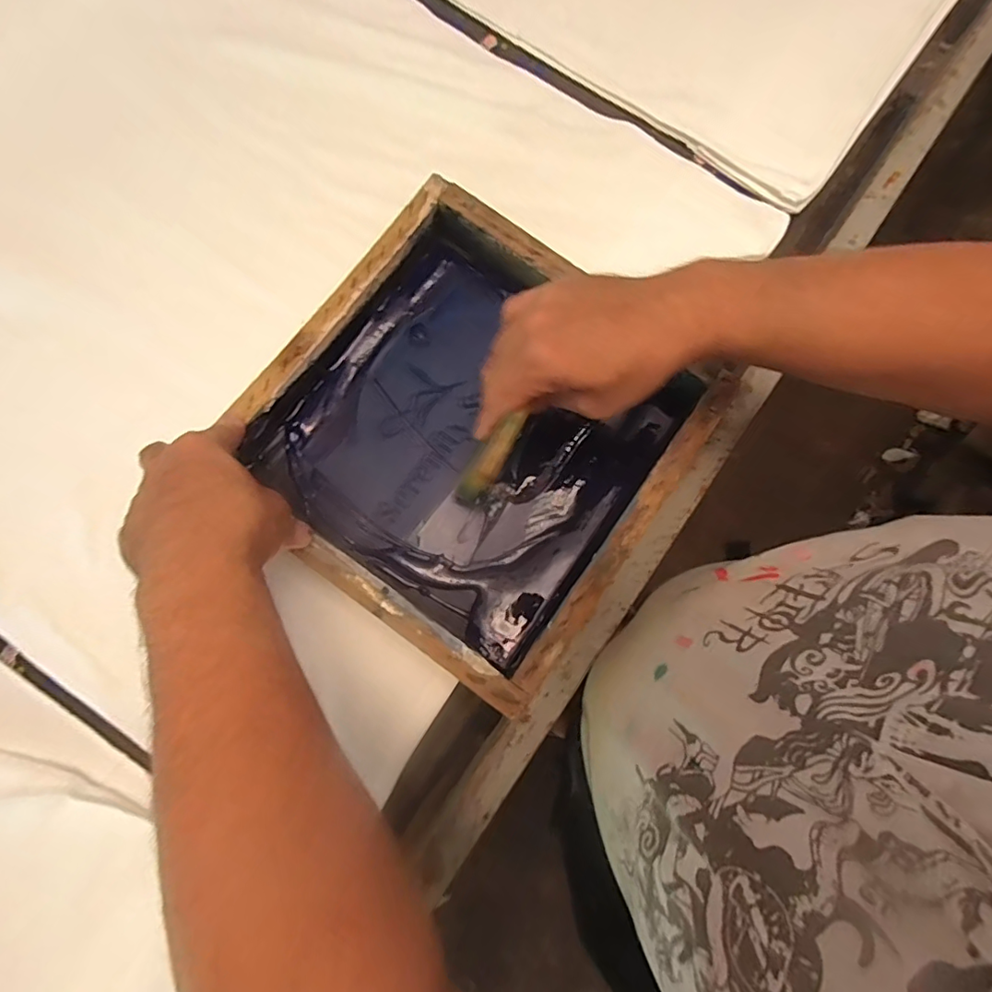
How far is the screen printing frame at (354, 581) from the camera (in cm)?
45.6
